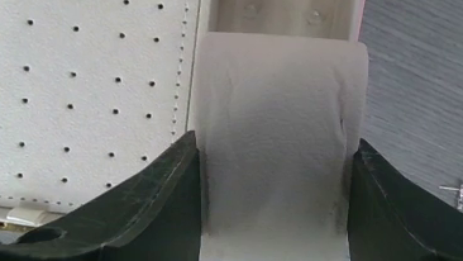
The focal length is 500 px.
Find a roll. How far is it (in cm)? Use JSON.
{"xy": [277, 98], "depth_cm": 12.3}
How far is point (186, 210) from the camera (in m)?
0.11
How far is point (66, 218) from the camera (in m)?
0.08
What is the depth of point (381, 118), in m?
0.27
